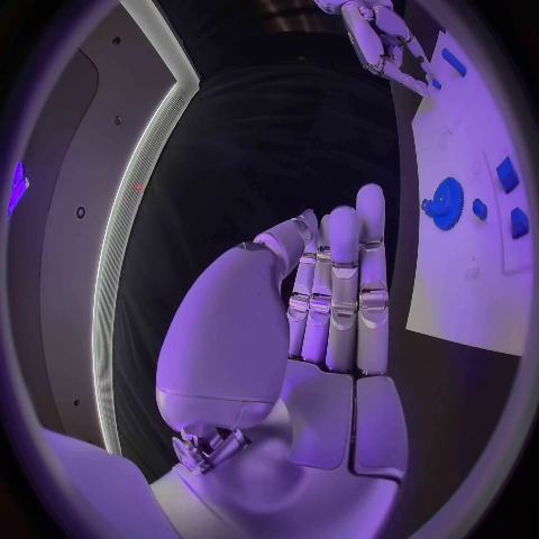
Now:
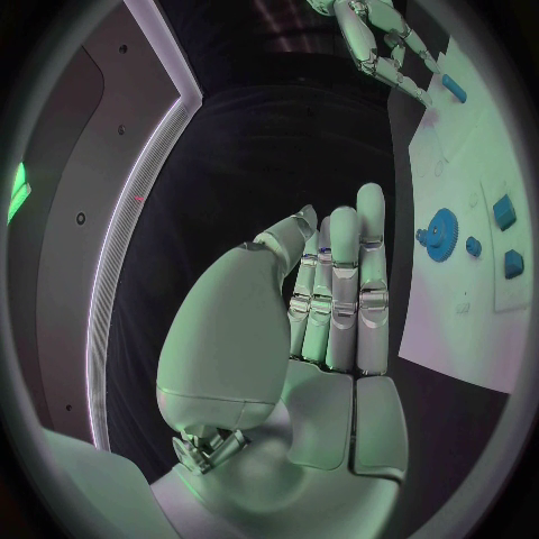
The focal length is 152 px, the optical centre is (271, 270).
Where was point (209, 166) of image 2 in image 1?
[209, 149]
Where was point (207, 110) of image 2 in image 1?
[204, 94]
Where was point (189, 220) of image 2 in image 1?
[190, 204]
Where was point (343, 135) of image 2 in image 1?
[345, 113]
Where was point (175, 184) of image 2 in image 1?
[175, 170]
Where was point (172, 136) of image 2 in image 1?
[169, 123]
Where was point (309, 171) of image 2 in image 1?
[311, 149]
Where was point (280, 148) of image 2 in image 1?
[281, 127]
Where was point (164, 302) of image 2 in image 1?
[168, 288]
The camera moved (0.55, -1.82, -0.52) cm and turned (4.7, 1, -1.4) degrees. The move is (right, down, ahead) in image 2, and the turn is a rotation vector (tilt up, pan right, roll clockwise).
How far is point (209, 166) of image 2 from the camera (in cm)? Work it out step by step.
In image 1: (209, 149)
Lens distortion: too large to triangulate
Depth by eye ≈ 84.5 cm
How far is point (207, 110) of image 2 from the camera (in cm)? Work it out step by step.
In image 1: (204, 94)
Lens distortion: too large to triangulate
Depth by eye ≈ 108.1 cm
